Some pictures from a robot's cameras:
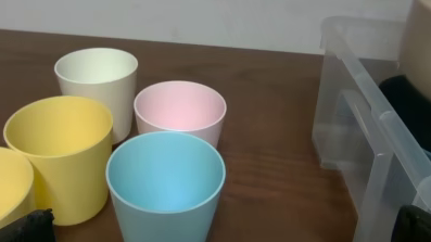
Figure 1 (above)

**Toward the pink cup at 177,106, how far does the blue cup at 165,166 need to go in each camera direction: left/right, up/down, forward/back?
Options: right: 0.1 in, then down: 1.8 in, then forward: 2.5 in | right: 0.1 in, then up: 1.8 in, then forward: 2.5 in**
right: 0.1 in, then up: 1.8 in, then forward: 2.5 in

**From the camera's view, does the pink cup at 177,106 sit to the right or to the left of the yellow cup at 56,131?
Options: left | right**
right

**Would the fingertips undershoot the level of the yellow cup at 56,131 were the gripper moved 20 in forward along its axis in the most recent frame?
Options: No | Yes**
No

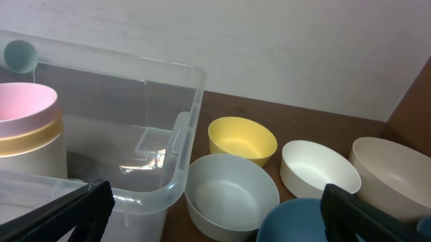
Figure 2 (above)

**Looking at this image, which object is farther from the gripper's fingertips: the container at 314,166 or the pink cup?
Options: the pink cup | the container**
the container

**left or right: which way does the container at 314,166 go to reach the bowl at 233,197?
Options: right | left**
left

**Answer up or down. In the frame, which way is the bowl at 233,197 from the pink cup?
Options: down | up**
down

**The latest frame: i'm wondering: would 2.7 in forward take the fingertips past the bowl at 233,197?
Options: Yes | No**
No

